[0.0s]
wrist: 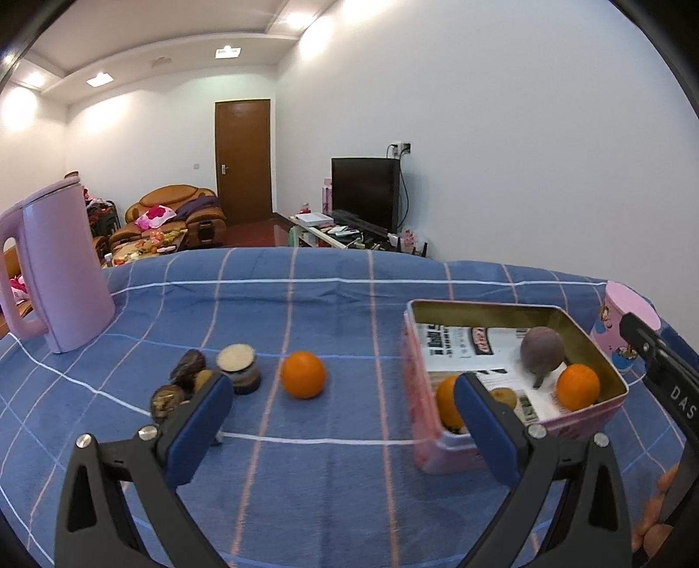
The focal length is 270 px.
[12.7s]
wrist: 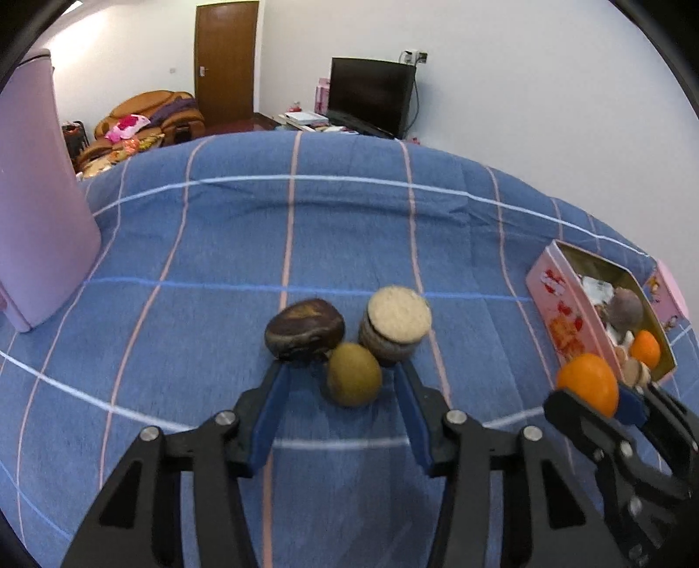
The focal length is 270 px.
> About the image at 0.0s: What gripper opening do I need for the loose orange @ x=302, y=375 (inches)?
Probably around 1.4 inches.
